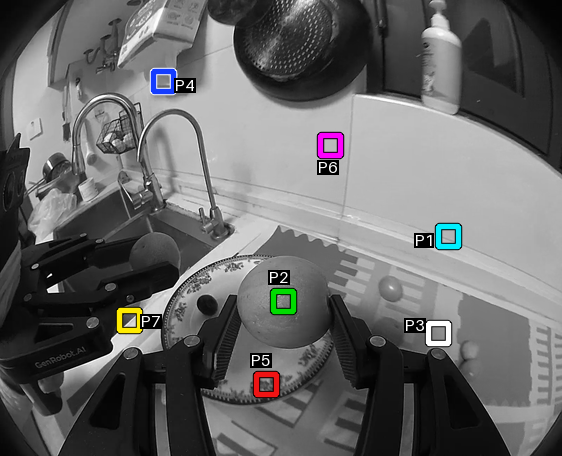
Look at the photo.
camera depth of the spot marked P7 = 0.253 m
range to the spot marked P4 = 0.329 m
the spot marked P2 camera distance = 0.093 m
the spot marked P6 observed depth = 0.306 m
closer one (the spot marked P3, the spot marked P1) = the spot marked P3
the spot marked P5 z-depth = 0.182 m
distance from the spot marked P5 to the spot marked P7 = 0.232 m
